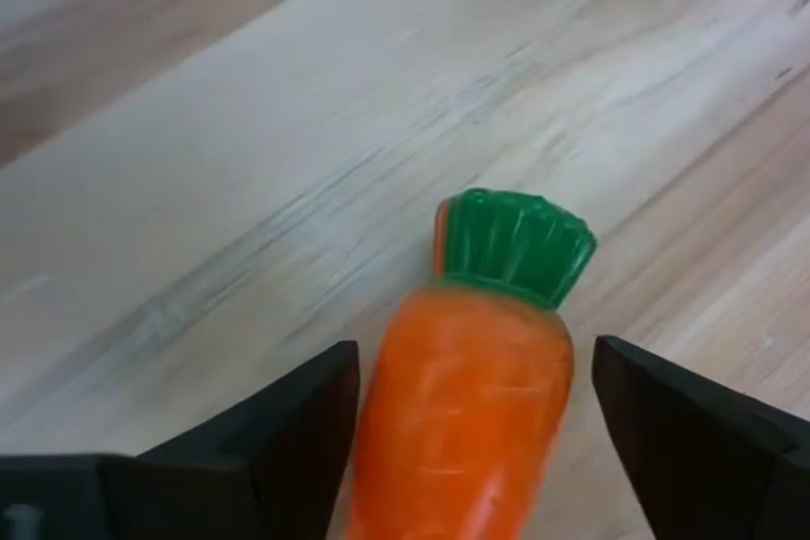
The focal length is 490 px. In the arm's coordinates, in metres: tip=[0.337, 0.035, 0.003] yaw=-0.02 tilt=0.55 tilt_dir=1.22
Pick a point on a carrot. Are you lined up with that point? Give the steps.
Carrot: pixel (465, 402)
Going straight down, the gripper lands at: (474, 359)
Gap right in the picture ≈ -0.008 m
Gap up in the picture ≈ -0.007 m
Picture right, in the arm's axes = (cos(yaw), sin(yaw)) = (cos(-0.02), sin(-0.02)) = (1.000, -0.020)
Picture up, in the arm's axes = (-sin(yaw), cos(yaw)) = (0.020, 1.000)
Move = gap right × picture right + gap up × picture up = -0.008 × (1.000, -0.020) + (-0.007) × (0.020, 1.000) = (-0.008, -0.007) m
New position = tip + move = (0.337, 0.035) + (-0.008, -0.007) = (0.329, 0.028) m
Length of the move = √((-0.008)² + (-0.007)²) = 0.011 m
Lined up (within 0.02 m)? 0.011 < 0.02, so yes
